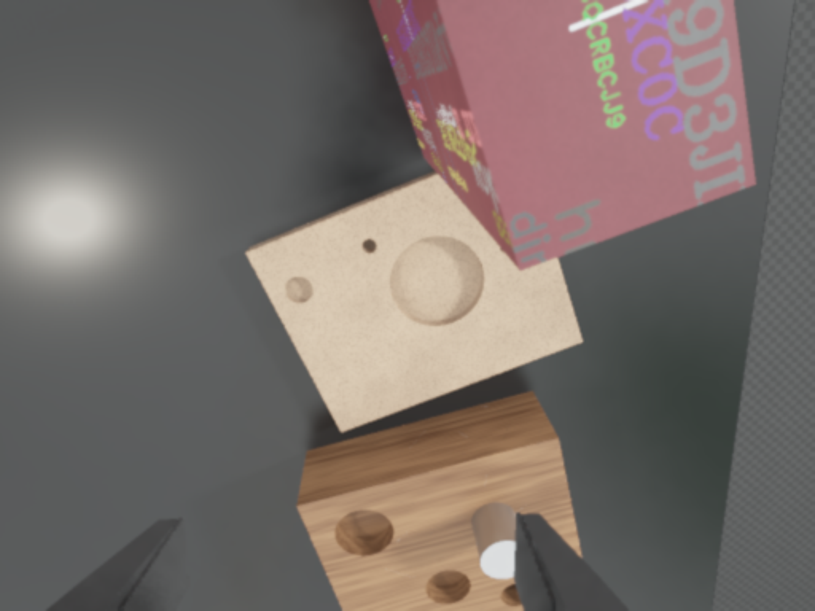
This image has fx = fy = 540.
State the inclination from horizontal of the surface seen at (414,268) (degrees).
approximately 0 deg
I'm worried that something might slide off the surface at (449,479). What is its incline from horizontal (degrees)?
approximately 0 deg
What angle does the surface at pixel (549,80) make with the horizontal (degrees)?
approximately 0 deg
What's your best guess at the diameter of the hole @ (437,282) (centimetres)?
approximately 5cm
